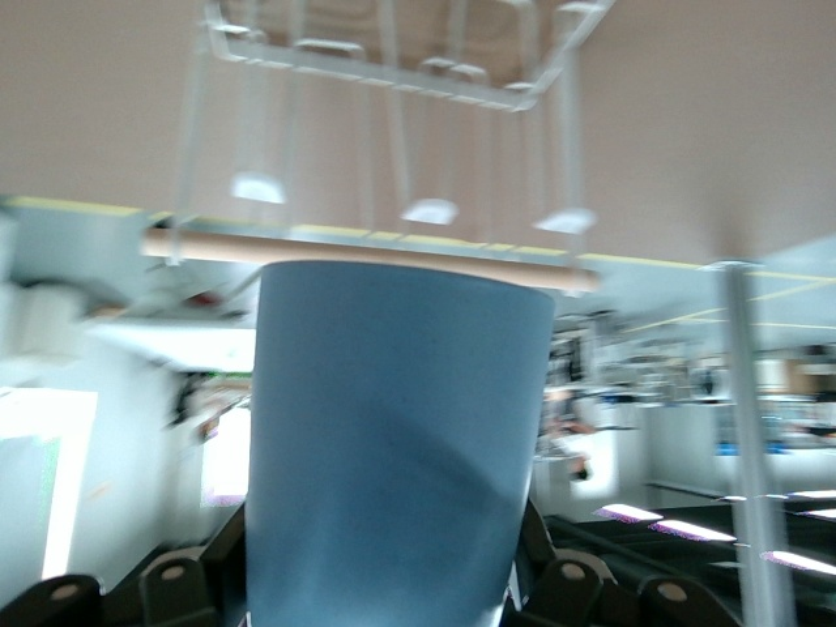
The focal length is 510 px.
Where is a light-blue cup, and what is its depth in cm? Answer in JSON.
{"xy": [399, 379], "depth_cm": 9.7}
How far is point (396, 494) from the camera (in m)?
0.100
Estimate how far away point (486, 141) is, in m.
0.466
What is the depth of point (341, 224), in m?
0.677
